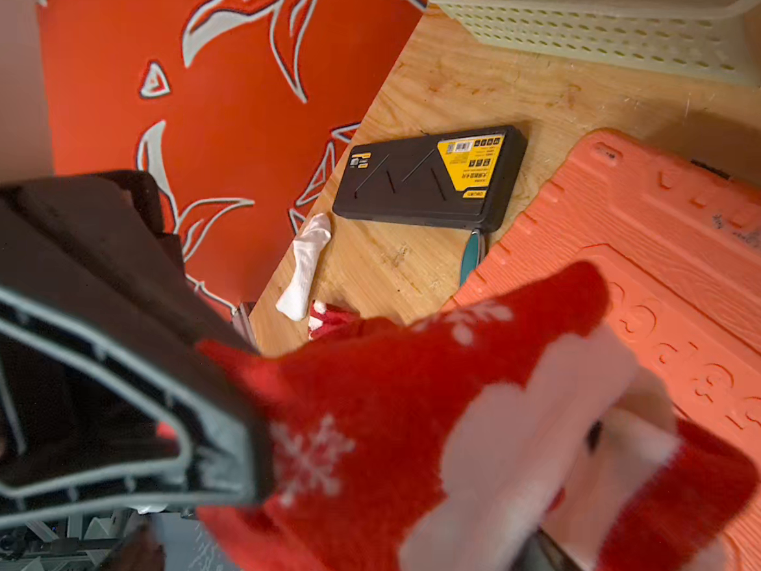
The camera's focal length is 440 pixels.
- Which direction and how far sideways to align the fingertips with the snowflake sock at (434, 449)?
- Roughly 17 millimeters to the right for the snowflake sock at (434, 449).
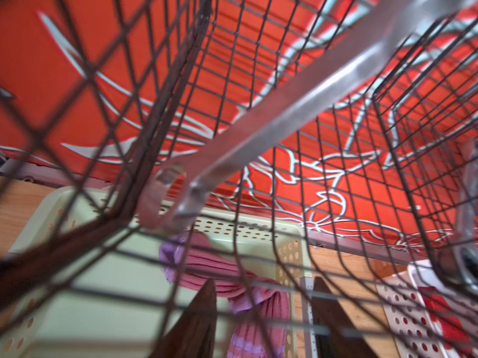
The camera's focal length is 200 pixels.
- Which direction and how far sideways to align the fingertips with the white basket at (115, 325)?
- Roughly 167 millimeters to the left for the white basket at (115, 325).
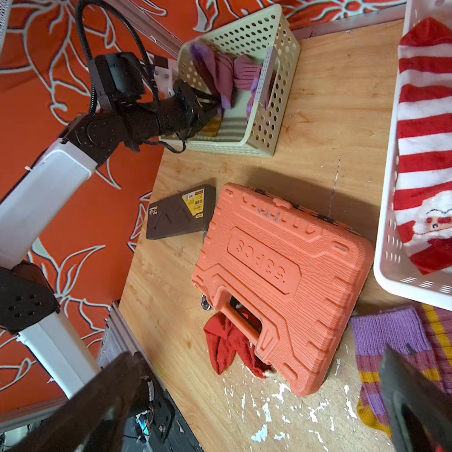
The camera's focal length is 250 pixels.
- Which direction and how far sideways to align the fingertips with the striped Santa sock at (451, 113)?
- Roughly 168 millimeters to the right for the striped Santa sock at (451, 113).
